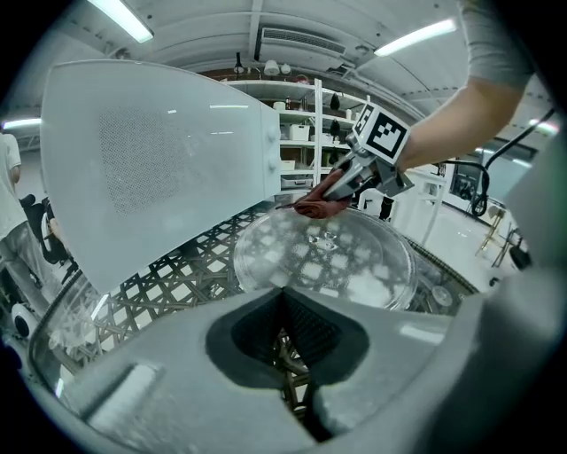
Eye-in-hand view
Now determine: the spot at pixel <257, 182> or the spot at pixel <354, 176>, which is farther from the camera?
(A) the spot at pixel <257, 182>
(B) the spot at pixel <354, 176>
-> (A) the spot at pixel <257, 182>
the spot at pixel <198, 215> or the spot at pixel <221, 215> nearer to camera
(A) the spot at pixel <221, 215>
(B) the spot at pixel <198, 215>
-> (B) the spot at pixel <198, 215>
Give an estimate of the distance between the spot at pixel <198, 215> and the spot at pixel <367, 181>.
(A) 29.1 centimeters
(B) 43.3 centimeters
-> (A) 29.1 centimeters
